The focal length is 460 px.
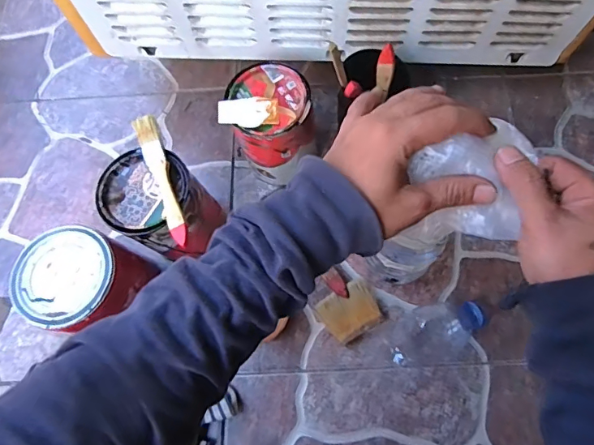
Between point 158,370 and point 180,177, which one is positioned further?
point 180,177

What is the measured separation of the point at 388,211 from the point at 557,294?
0.11 meters

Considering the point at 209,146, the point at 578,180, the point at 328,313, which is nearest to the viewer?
the point at 578,180

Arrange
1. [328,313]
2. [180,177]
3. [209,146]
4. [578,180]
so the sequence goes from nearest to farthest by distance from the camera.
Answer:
[578,180] < [180,177] < [328,313] < [209,146]

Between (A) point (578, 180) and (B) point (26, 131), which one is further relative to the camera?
(B) point (26, 131)

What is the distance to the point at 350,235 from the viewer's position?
268 mm

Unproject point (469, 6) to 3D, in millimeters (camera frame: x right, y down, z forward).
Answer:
(196, -244, 487)

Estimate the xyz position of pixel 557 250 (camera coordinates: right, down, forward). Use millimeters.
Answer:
(150, 16, 252)

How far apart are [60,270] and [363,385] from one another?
14.07 inches

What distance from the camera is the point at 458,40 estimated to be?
538mm

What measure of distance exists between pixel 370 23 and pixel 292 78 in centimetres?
11.1

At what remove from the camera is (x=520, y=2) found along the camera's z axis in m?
0.47

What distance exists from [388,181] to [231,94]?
0.32 m

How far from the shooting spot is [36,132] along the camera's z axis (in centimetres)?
71.1

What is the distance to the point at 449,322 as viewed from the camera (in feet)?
1.77

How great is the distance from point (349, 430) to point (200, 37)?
0.49 metres

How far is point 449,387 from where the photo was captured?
1.761 ft

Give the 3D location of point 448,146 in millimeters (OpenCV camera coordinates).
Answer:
(99, -49, 285)

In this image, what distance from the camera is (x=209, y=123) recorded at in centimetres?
67.8

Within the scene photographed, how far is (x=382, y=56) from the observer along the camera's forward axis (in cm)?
49.8

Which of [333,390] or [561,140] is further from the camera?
[561,140]

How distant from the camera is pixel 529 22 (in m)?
0.51

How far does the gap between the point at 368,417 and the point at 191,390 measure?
351mm
